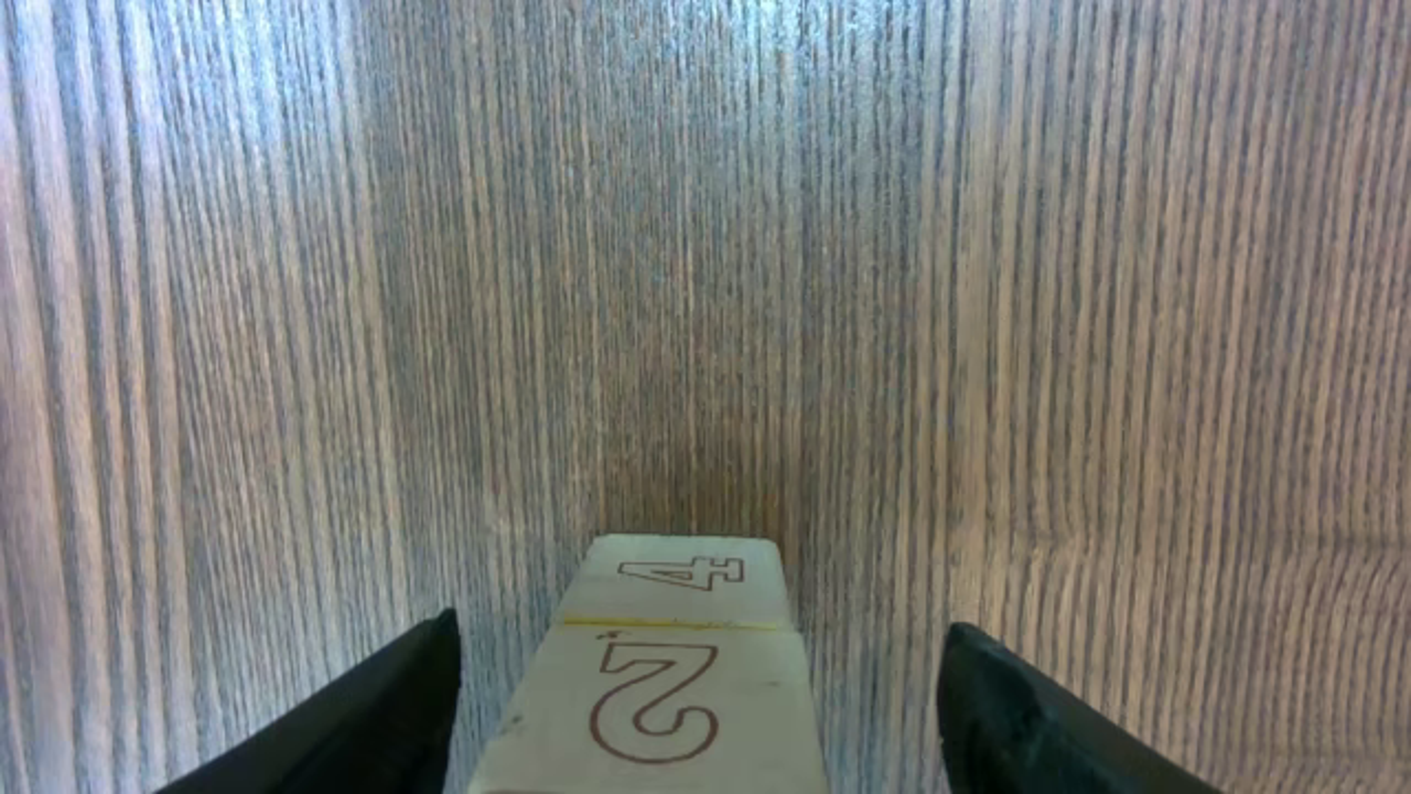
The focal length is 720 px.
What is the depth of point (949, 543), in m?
0.115
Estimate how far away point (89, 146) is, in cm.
11.2
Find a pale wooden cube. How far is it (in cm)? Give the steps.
Position in the image: (653, 709)
Endpoints: (508, 710), (812, 710)
Apparent span = 812 - 508 = 304 px
Physical span ≈ 3.0 cm
Distance from the camera = focal length * physical span / apparent span = 720 * 3.0 / 304 = 7.1 cm
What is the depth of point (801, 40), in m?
0.104
